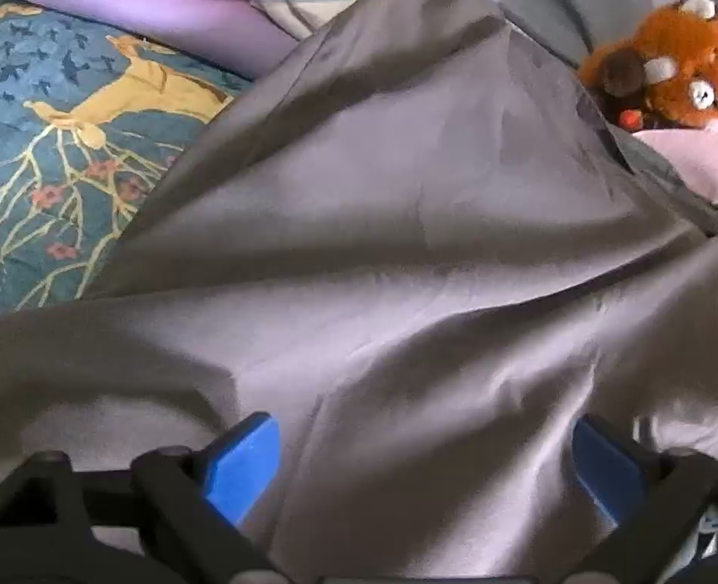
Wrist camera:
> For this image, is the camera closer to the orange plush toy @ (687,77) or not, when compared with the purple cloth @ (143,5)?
No
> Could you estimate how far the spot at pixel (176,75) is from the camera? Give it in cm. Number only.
25.8
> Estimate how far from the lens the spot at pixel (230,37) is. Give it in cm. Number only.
27.3
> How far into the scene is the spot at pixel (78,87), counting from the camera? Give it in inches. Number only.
8.9
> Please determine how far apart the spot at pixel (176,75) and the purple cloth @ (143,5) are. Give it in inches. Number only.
2.0
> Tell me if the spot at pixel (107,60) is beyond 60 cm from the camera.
No
